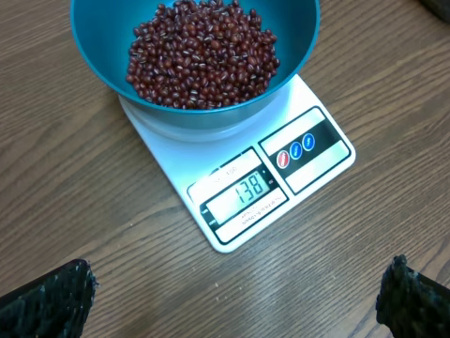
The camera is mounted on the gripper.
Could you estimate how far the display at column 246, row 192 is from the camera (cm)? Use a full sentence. The display at column 246, row 192 has a depth from the camera of 25.4 centimeters.
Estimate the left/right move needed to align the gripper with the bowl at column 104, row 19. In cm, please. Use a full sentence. The left/right gap between the gripper fingers and the bowl measures 10.3 centimeters left.
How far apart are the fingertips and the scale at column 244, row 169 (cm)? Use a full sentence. The straight-line distance between the gripper tips and the scale is 16.6 centimeters.
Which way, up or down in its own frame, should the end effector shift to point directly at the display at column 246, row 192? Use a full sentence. To aim directly at the display at column 246, row 192, the end effector must shift, in its own frame, down.
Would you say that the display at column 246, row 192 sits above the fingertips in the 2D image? Yes.
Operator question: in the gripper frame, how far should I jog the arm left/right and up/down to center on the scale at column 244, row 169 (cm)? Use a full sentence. Aligning the claw with the scale at column 244, row 169 in the tool frame takes 0.2 centimeters right and 4.0 centimeters down.
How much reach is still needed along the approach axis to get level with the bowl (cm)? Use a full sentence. Along the gripper's pointing direction, the bowl lies ahead of the fingertips by 18.2 centimeters.
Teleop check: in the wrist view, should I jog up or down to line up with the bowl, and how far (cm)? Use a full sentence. Looking through the wrist camera, the vertical separation between the gripper's forward line and the bowl is 7.4 centimeters up.
